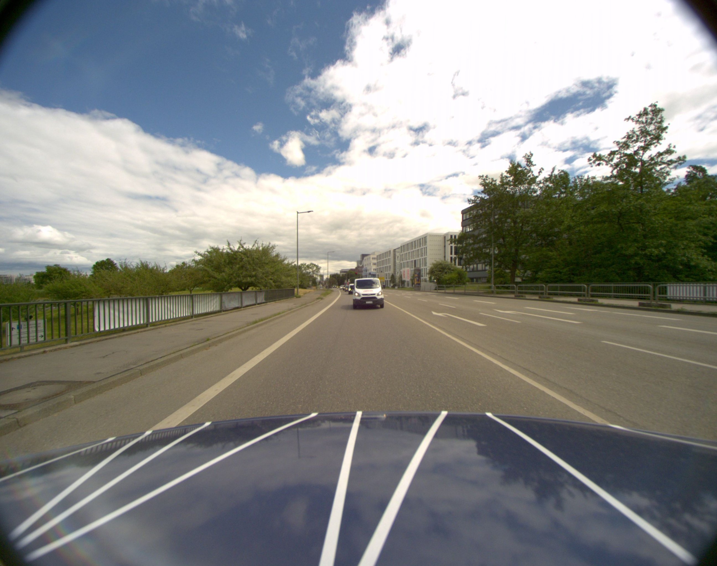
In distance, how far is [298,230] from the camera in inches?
1170

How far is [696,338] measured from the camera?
21.3 feet

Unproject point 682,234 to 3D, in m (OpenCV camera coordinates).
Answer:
(24.07, -3.84, 18.79)

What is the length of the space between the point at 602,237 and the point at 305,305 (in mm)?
29712

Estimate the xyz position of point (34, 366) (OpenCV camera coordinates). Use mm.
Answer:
(-6351, 1575, 4913)

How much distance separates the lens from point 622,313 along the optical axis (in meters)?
11.3

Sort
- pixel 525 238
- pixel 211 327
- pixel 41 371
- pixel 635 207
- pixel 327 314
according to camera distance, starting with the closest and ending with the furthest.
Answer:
pixel 41 371 → pixel 211 327 → pixel 327 314 → pixel 635 207 → pixel 525 238

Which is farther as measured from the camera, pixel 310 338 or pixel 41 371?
pixel 310 338

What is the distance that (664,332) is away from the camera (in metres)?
7.29

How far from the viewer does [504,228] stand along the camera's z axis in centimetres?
2803

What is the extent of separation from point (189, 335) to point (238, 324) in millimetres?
2269

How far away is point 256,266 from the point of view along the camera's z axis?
24.3 m

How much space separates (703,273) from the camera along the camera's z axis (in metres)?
18.9

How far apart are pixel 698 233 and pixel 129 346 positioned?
129 feet

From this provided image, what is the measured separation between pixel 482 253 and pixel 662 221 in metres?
14.5

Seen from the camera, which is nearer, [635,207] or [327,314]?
[327,314]

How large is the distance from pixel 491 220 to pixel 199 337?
1284 inches

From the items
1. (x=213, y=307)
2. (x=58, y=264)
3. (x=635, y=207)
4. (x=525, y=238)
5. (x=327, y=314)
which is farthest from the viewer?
(x=58, y=264)

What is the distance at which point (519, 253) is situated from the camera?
29.6 meters

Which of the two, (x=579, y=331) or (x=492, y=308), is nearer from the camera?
(x=579, y=331)

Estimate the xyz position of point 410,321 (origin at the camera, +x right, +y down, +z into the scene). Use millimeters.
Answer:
(2196, 1532, 10942)

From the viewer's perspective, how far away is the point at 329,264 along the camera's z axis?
6554 centimetres

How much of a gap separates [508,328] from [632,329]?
3451mm
